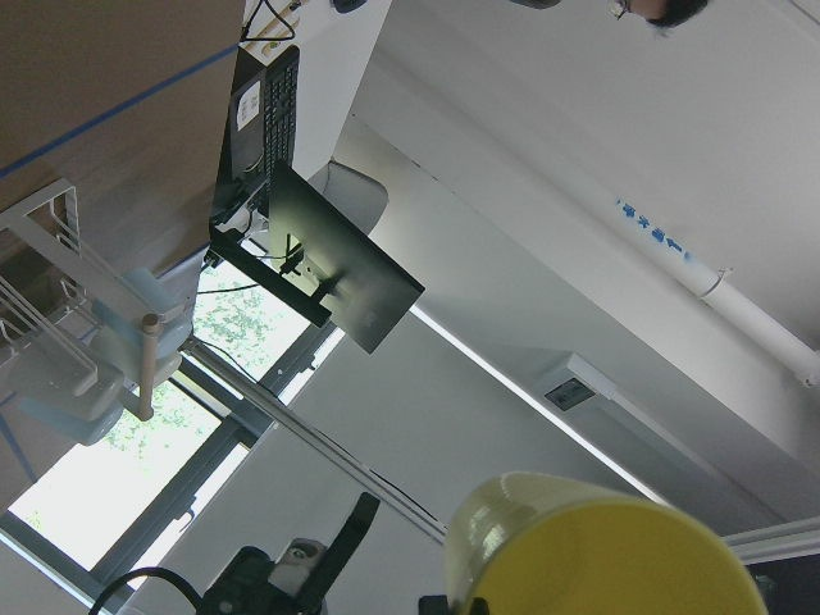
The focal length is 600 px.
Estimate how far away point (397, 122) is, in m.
2.368
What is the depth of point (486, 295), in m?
2.638
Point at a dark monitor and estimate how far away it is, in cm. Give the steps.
Pixel: (335, 262)
Endpoints: (269, 206), (397, 321)
Span in pixels = √((397 − 269)² + (321 − 206)²) = 172 px
True span ≈ 31.3 cm
Depth = focal length × true span ÷ span in pixels = 600 × 31.3 ÷ 172 = 109.2 cm
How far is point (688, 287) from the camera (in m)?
2.446
